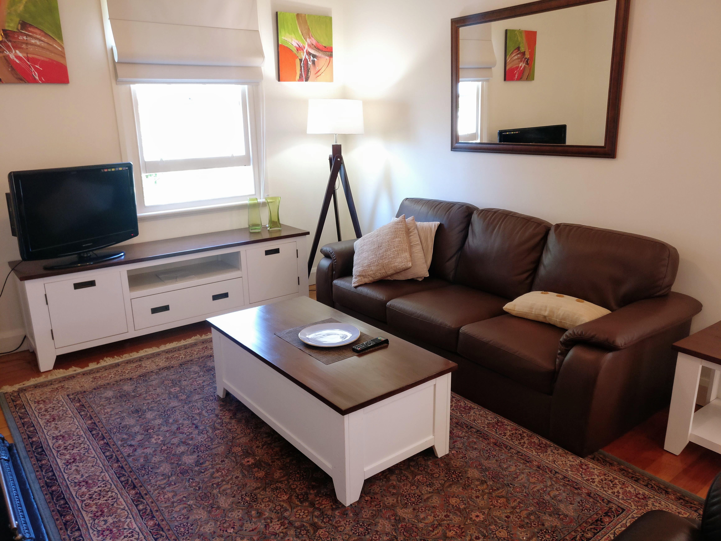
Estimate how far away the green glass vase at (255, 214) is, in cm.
442.7
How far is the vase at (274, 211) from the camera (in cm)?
448.4
